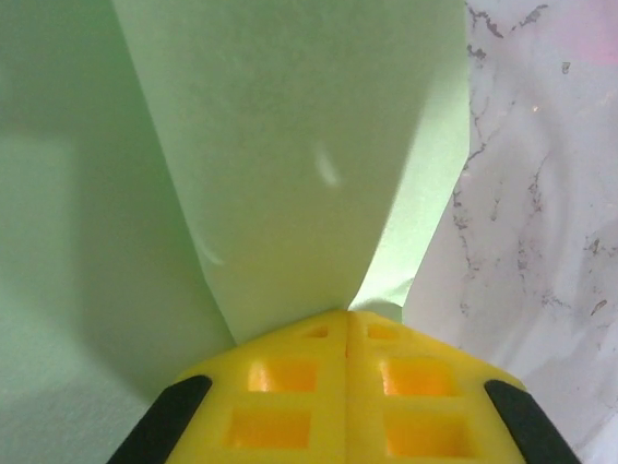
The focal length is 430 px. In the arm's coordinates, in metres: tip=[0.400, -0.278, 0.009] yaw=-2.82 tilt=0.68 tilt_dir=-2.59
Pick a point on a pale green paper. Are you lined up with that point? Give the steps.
Pale green paper: at (301, 66)
Where the gripper would land if it went straight down: (346, 333)
Gap right in the image: about -0.011 m
Gap up in the image: about 0.058 m
Image right, in the arm's axes = (cos(yaw), sin(yaw)) = (cos(-2.82), sin(-2.82)) = (-0.949, -0.316)
Image up, in the arm's axes = (-sin(yaw), cos(yaw)) = (0.316, -0.949)
Move = gap right * image right + gap up * image up = -0.011 * (-0.949, -0.316) + 0.058 * (0.316, -0.949) = (0.029, -0.052) m
New position = tip + move = (0.400, -0.278) + (0.029, -0.052) = (0.429, -0.330) m
Length of the move = sqrt(0.029^2 + (-0.052)^2) = 0.060 m
Lined up (within 0.02 m)? 0.060 >= 0.02, so no
